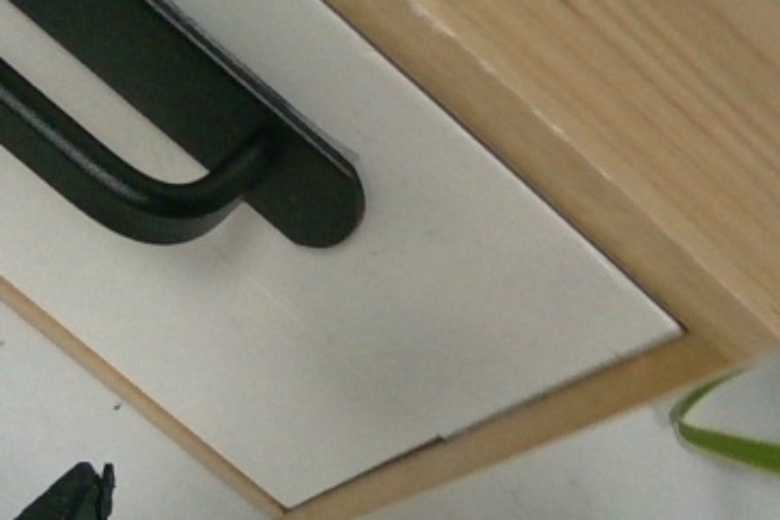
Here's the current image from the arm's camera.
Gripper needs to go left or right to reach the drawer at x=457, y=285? right
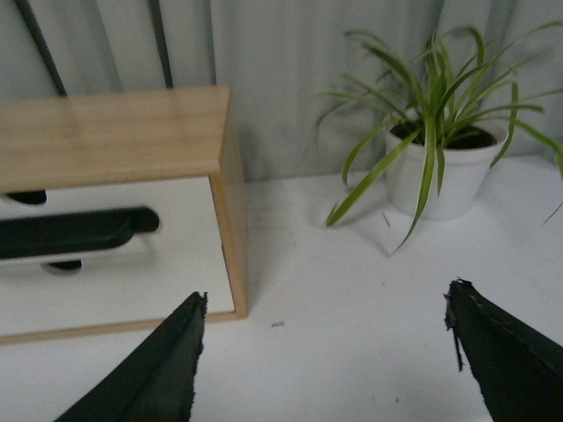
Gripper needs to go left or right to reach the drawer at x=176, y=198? left
